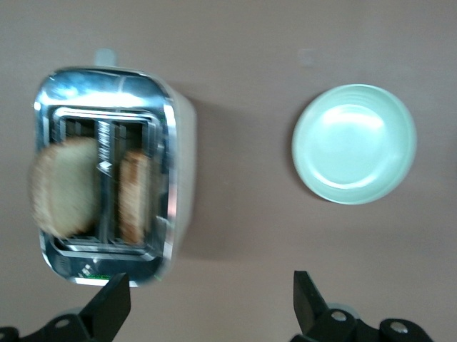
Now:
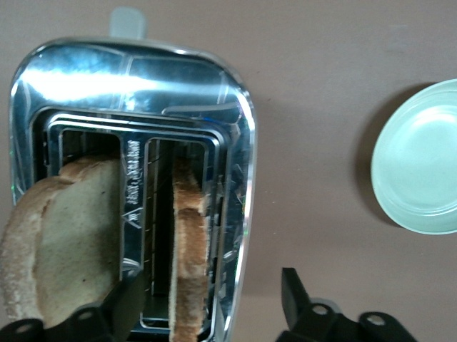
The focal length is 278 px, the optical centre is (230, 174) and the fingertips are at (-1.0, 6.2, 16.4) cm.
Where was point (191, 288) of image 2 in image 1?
[129, 198]
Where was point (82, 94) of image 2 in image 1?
[75, 97]
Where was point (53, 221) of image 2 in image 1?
[57, 163]
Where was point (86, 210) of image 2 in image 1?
[76, 164]
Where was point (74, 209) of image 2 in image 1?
[69, 161]
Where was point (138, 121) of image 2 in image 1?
[107, 111]
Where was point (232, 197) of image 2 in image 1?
[164, 157]
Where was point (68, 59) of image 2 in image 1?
[67, 78]
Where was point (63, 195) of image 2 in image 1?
[63, 151]
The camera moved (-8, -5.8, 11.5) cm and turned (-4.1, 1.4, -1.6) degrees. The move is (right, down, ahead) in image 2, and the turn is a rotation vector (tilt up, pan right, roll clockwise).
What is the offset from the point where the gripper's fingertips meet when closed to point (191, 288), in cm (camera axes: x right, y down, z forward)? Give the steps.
In image 1: (129, 198)
Lens distortion: small
Without the rotation = (129, 198) rotated by (4.1, -1.4, 1.6) degrees = (121, 175)
Shift in y = 175 − 288 = -113 px
Pixels from centre = 175 − 174 = 1 px
Depth = (focal length × move down − pixels from centre × move ahead) / shift = (278 × (-5.8) − 1 × 11.5) / (-113) = (-1612.4 − 11.5) / (-113) = -1623.9 / (-113) = 14.4 cm
Right of the camera = (x − centre x) × depth / focal length = (191 − 230) × 14.4 / 278 = -2.0 cm
Down from the camera = (y − centre y) × depth / focal length = (288 − 174) × 14.4 / 278 = 5.9 cm
From the fingertips = (right, down, depth) − fingertips = (-2.0, 5.9, 14.4) − (-1.0, 6.2, 16.4) = (-1.0, -0.3, -2.0) cm
Between the fingers? yes
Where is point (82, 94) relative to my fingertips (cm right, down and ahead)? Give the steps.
In image 1: (75, 97)
Lens distortion: small
Without the rotation = (75, 97) rotated by (4.1, -1.4, 1.6) degrees = (65, 69)
Shift in y = 69 − 94 = -25 px
Pixels from centre = 69 − 174 = -105 px
Depth = (focal length × move down − pixels from centre × move ahead) / shift = (278 × (-5.8) − (-105) × 11.5) / (-25) = (-1612.4 − (-1207.5)) / (-25) = -404.9 / (-25) = 16.2 cm
Right of the camera = (x − centre x) × depth / focal length = (82 − 230) × 16.2 / 278 = -8.6 cm
Down from the camera = (y − centre y) × depth / focal length = (94 − 174) × 16.2 / 278 = -4.7 cm
From the fingertips = (right, down, depth) − fingertips = (-8.6, -4.7, 16.2) − (-1.0, 6.2, 16.4) = (-7.6, -10.9, -0.2) cm
Between the fingers? no
